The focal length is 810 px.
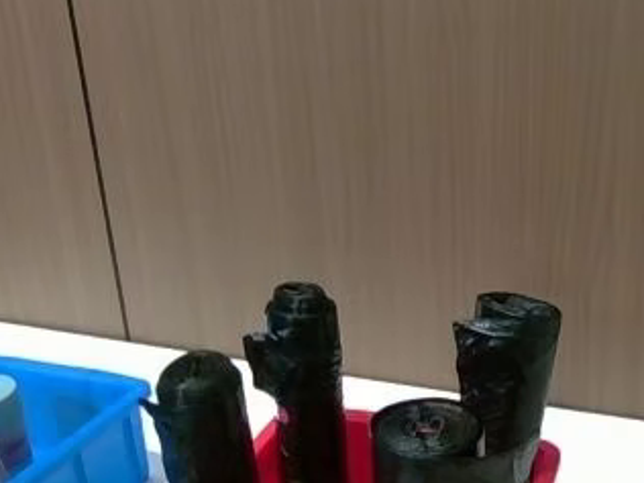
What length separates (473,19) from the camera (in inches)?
21.91

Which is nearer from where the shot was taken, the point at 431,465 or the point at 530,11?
the point at 431,465

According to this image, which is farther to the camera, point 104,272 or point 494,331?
point 104,272

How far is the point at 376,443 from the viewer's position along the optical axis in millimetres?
309

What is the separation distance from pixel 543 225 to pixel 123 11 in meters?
0.38

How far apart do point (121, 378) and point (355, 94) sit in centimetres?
26.5

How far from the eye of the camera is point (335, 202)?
65.3cm

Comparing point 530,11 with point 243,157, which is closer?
point 530,11

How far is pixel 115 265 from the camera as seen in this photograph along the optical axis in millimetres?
777

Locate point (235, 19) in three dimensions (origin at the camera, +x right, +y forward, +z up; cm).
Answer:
(-6.4, 64.1, 17.0)

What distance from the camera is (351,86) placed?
61.5 cm

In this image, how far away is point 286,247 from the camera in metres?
0.69

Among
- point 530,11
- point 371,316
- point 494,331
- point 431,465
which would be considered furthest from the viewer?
point 371,316

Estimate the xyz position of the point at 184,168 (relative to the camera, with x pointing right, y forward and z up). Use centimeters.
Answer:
(-11.3, 70.8, 6.1)

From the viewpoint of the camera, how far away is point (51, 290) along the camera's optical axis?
2.695ft

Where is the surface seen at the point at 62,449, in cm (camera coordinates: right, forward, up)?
(-15.1, 49.5, -12.3)

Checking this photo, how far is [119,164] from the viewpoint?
0.74 m

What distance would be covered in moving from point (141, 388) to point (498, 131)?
0.30 metres

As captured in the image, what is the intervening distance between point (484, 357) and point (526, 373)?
0.02 metres

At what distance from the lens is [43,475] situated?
476 millimetres

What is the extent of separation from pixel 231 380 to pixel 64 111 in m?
0.46

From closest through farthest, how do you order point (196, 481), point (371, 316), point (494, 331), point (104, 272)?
point (196, 481) < point (494, 331) < point (371, 316) < point (104, 272)

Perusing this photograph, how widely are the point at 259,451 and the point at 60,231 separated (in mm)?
401
